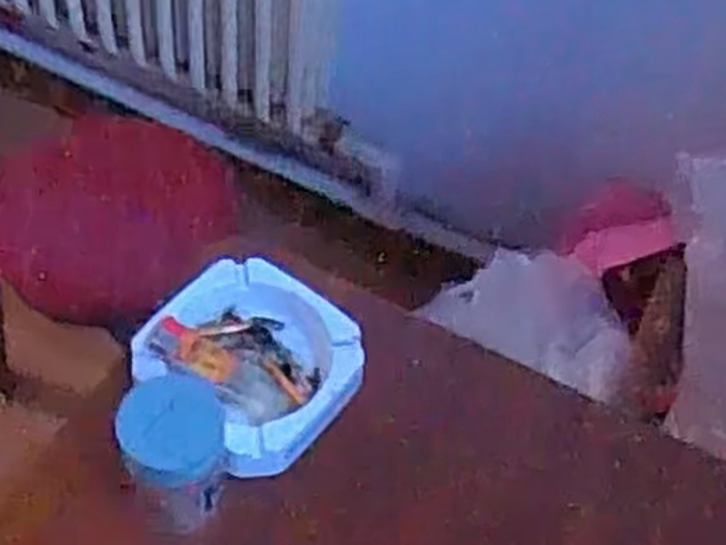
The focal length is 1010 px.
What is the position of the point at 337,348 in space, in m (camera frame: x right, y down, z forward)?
(-0.014, 0.042, 0.552)

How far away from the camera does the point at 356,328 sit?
0.554m

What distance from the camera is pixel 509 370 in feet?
1.914

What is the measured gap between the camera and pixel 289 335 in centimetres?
56.3

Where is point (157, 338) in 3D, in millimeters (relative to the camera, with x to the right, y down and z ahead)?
(-109, 35, 534)

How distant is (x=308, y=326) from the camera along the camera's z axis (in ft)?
1.839

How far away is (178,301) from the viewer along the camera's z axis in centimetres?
56.1

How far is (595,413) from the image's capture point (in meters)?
0.564

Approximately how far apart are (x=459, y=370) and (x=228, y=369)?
0.134 meters

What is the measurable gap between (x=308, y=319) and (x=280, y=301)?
1.9 centimetres

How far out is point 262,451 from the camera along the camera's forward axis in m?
0.513

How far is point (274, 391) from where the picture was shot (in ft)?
1.792

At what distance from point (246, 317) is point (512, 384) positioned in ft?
0.512

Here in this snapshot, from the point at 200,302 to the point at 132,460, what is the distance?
0.446 ft

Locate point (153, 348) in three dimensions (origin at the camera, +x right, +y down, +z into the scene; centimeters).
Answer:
(-11.1, 4.0, 53.1)

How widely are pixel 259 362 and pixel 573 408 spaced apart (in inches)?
7.00

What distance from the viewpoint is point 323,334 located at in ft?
1.828
